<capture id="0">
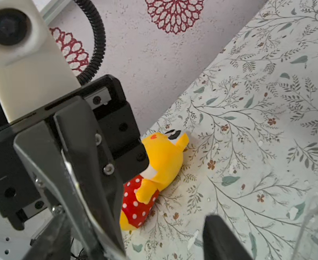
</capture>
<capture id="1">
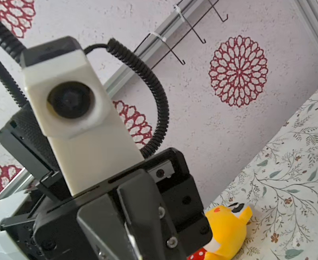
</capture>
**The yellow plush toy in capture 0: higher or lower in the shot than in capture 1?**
Higher.

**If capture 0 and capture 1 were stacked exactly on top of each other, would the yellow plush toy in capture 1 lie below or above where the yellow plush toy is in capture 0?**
Below.

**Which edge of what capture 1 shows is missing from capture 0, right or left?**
Left.

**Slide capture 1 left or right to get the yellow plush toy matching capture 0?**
Left.

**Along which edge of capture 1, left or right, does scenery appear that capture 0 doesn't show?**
Left.

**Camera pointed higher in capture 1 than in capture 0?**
Yes.

